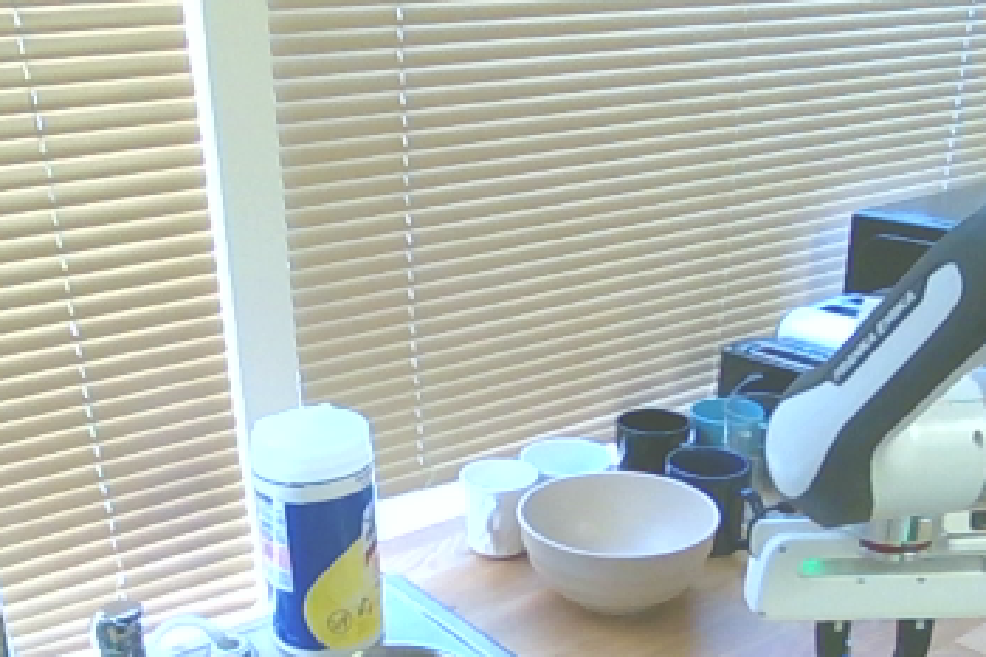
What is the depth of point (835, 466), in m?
0.667
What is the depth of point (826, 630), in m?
0.866
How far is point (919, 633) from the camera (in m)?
0.862
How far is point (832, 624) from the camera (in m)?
0.863
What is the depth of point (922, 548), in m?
0.818
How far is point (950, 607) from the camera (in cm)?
84.5
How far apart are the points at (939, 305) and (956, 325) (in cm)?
1.7
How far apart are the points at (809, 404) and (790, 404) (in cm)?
2.1
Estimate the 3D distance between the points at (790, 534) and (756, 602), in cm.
5.9
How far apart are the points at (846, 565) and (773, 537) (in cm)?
6.0
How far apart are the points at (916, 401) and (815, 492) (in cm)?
9.5
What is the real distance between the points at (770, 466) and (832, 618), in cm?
20.0
